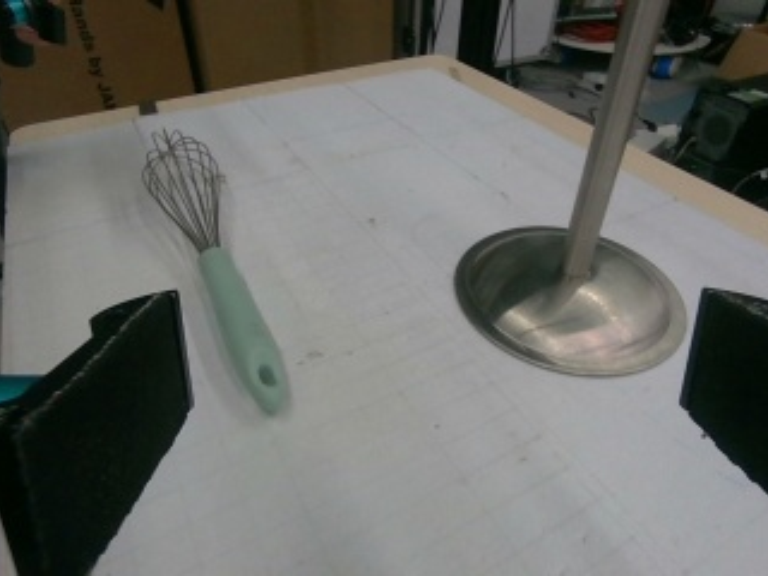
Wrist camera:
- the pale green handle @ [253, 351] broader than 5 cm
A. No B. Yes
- A
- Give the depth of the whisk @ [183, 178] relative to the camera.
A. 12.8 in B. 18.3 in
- B
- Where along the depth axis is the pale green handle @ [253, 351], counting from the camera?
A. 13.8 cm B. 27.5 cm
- B
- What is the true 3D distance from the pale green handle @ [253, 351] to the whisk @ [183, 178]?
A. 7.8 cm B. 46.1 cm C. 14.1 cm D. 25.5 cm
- D
